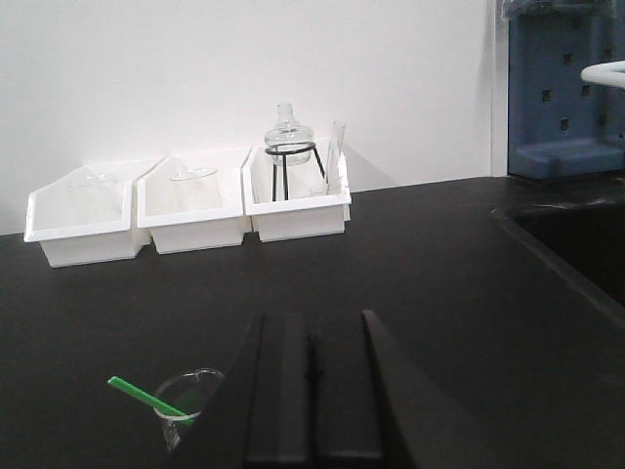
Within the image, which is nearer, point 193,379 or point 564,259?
point 193,379

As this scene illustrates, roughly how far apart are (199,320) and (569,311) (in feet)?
1.239

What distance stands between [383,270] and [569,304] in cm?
20.3

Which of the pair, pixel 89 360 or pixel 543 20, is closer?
pixel 89 360

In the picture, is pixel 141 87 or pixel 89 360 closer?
pixel 89 360

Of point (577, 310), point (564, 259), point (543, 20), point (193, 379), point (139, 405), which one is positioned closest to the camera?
point (193, 379)

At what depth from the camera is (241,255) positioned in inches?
27.34

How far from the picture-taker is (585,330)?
1.431ft

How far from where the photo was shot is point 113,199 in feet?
2.870

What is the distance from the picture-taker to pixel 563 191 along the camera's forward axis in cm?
79.5

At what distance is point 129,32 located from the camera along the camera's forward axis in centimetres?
82.7

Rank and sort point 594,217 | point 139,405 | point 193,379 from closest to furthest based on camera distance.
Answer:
1. point 193,379
2. point 139,405
3. point 594,217

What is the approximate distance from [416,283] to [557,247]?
0.236 meters

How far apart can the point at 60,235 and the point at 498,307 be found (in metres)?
0.591

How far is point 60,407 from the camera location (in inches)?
16.53

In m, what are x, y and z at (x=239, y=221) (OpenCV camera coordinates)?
(-0.107, 0.005, 0.717)

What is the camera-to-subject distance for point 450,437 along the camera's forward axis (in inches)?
2.64

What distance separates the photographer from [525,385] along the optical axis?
38.0cm

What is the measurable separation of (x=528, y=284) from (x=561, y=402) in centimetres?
18.2

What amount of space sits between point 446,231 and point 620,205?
27.2 cm

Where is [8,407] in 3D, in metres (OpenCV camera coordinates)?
(-0.267, 0.167, 0.427)

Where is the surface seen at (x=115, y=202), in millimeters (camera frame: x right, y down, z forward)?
(-353, -28, 873)

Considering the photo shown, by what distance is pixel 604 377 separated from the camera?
0.378 meters
